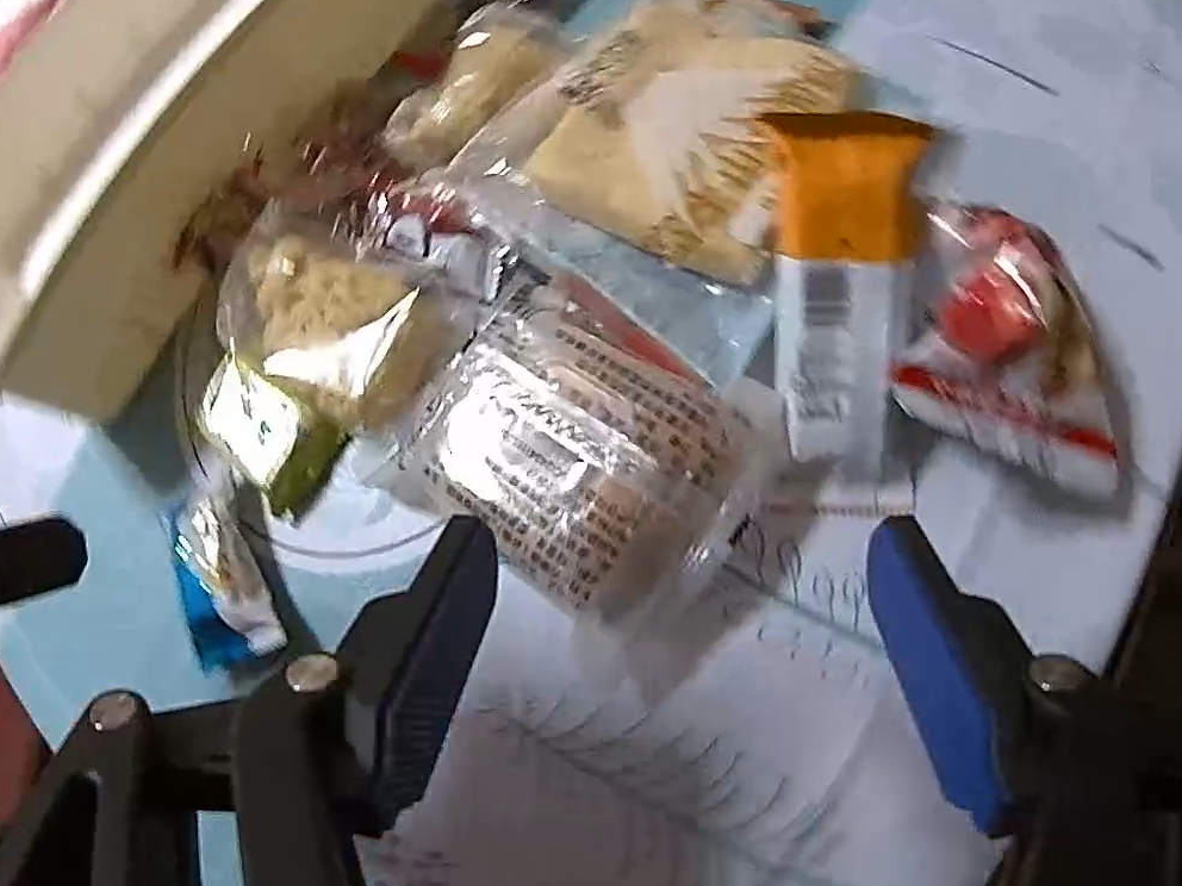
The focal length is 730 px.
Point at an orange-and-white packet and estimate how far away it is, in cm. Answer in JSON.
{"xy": [847, 219], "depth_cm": 20.9}
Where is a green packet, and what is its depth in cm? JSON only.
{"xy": [278, 444], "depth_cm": 24.9}
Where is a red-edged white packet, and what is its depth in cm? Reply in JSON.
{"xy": [1000, 369], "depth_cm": 19.0}
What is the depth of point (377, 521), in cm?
25.3
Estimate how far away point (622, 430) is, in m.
0.212
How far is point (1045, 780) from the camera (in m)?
0.057
